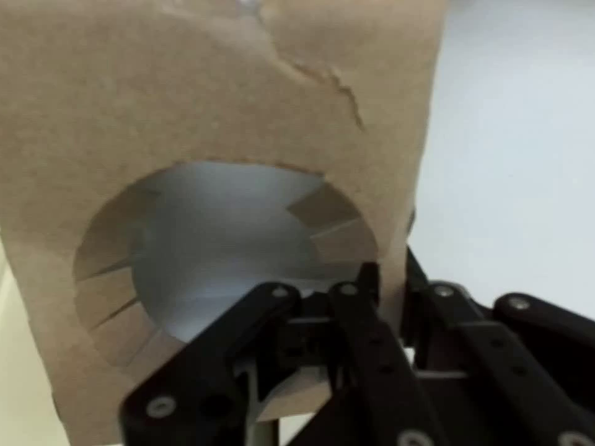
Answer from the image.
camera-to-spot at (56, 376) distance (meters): 0.14
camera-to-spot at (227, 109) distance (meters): 0.11
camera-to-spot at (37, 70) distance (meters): 0.10
